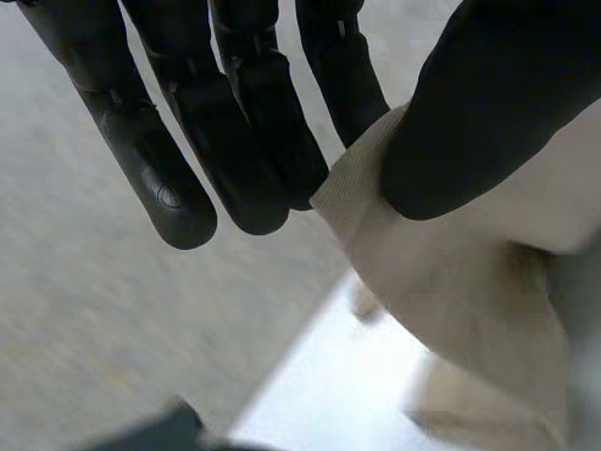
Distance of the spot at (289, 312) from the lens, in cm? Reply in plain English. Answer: Approximately 62.9 centimetres.
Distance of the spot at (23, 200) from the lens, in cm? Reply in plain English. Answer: Approximately 55.8 centimetres.
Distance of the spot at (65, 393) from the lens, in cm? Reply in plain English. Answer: Approximately 55.8 centimetres.
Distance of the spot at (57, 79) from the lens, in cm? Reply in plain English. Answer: Approximately 57.5 centimetres.
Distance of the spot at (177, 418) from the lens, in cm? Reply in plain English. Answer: Approximately 29.0 centimetres.
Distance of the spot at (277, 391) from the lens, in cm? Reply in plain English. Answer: Approximately 56.6 centimetres.
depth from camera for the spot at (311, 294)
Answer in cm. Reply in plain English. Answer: Somewhere near 63.7 centimetres.
